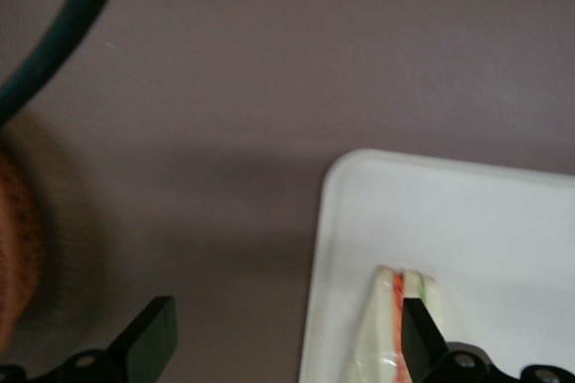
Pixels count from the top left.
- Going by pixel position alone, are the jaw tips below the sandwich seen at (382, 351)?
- No
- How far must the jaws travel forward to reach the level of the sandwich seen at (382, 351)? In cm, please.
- 13.0 cm
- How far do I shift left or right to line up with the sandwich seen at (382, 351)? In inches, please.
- Right: 2.5 in
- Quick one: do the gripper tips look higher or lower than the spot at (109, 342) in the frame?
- Higher
